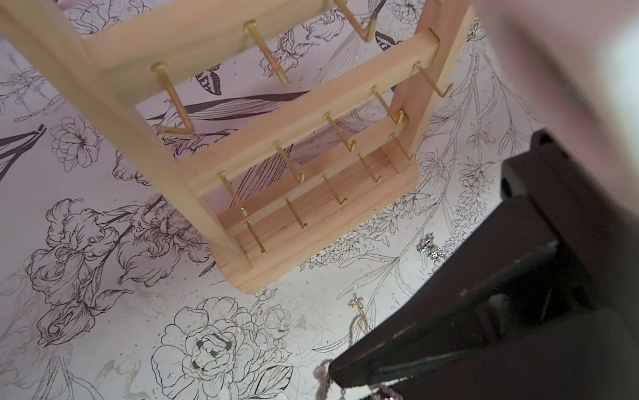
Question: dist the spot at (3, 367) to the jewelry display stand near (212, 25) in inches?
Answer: around 15.5 inches

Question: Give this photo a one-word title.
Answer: Hooks

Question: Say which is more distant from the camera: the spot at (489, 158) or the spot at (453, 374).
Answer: the spot at (489, 158)

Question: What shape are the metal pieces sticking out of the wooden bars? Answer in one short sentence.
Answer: They are L-shaped, with bent tips.

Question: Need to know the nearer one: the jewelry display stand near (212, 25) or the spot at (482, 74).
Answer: the jewelry display stand near (212, 25)

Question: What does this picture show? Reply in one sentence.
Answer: A light wooden rack with rows of gold-colored hooks stands on a white surface printed with line-drawn flowers, with a black gripper and some small metallic trinkets nearby.

